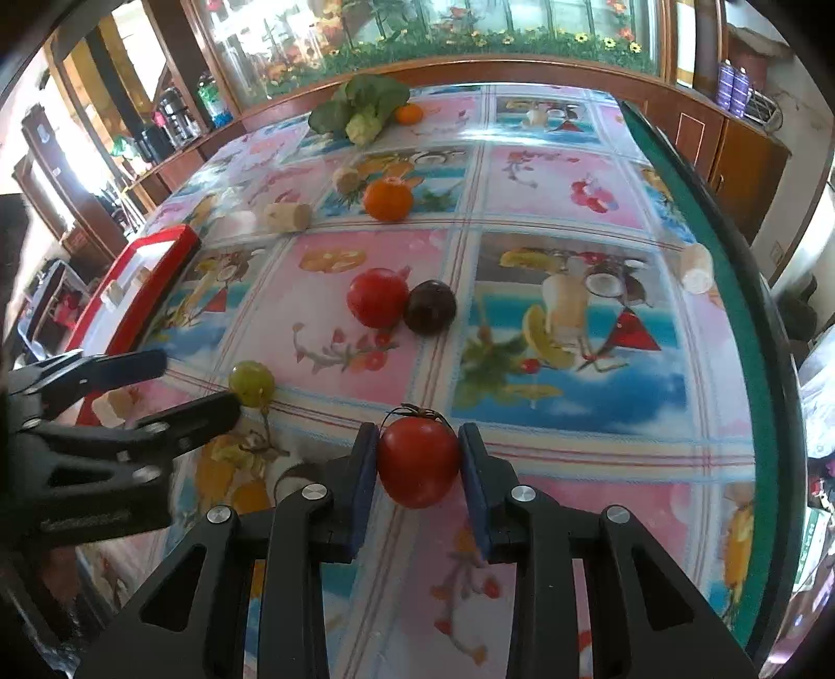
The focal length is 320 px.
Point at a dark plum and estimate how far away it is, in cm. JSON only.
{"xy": [430, 305], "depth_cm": 15.0}
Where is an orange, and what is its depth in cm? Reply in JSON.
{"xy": [387, 198], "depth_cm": 20.3}
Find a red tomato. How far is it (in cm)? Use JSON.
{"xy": [418, 462], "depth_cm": 10.3}
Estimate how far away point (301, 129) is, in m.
0.410
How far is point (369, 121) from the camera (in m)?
0.295
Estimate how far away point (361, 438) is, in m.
0.105
